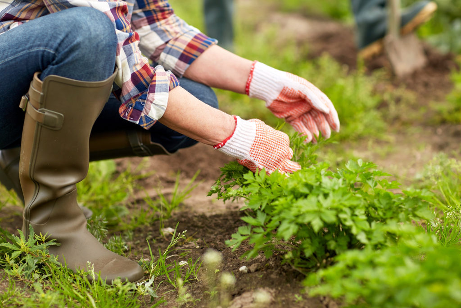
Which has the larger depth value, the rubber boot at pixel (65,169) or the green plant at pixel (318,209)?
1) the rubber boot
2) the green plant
1) the rubber boot
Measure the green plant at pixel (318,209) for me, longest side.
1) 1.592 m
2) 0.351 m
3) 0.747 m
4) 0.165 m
2) 0.351 m
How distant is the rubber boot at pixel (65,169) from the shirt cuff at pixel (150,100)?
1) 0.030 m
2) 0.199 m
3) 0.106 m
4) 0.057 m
2) 0.199 m
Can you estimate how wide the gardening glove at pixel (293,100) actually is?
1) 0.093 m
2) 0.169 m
1) 0.093 m
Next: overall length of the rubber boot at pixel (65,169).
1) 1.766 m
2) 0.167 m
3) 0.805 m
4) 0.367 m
4) 0.367 m
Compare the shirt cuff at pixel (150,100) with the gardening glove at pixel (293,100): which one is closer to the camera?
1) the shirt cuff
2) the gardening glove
1) the shirt cuff
